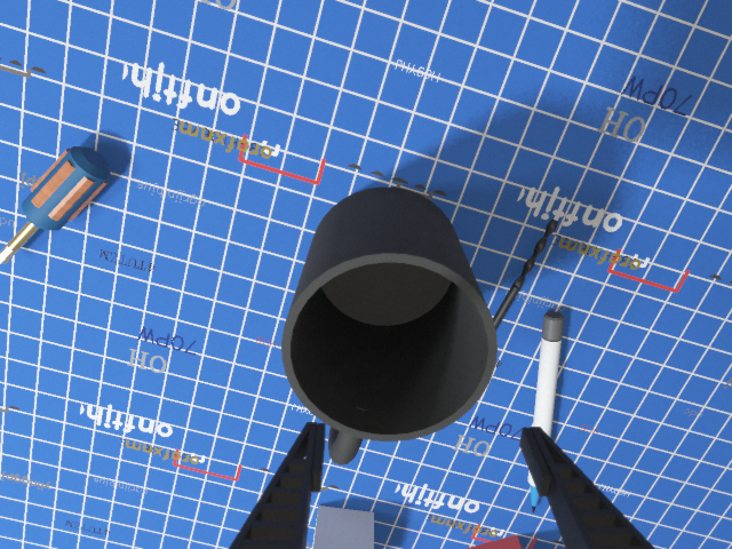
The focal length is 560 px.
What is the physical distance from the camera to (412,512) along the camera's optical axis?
32.4 centimetres

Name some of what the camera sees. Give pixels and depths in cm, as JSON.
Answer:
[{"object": "screwdriver", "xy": [61, 195], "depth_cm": 23.5}, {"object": "mug", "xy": [387, 323], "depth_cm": 27.2}, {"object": "pen", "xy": [547, 381], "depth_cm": 27.7}]

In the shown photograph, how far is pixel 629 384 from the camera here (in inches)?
11.34

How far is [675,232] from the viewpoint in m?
0.256

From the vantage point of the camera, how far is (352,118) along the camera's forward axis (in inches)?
9.42

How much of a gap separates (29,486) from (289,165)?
0.246 metres

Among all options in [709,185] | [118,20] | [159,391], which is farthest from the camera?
[159,391]

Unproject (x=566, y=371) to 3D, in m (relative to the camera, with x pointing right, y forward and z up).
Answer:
(0.103, 0.286, -0.050)

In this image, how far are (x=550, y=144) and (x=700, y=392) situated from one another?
15.8 cm

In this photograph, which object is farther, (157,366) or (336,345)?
(157,366)

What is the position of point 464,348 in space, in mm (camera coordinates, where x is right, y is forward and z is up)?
(38, 213, -28)

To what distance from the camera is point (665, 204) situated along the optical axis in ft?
0.825

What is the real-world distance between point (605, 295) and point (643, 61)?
106mm

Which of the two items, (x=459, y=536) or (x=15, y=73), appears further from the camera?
(x=459, y=536)

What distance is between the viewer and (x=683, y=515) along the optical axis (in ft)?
1.053

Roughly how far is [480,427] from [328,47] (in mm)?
205

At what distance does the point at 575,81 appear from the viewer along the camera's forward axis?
0.232 metres

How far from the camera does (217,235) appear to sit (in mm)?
261
